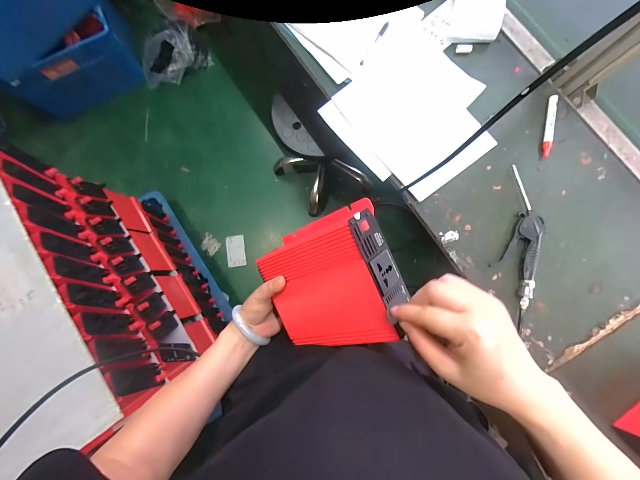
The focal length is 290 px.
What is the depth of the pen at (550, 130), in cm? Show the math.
Edge pixels: (554, 94), (545, 158)
True span across the view: about 13.2 cm
Span in pixels = sqrt((554 - 545)^2 + (158 - 94)^2) = 65 px
Depth = focal length * true span / span in pixels = 290 * 13.2 / 65 = 58.9 cm
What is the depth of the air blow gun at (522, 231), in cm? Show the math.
Edge pixels: (512, 165), (521, 314)
True span across the view: about 29.3 cm
Span in pixels = sqrt((521 - 512)^2 + (314 - 165)^2) = 149 px
Depth = focal length * true span / span in pixels = 290 * 29.3 / 149 = 57.0 cm
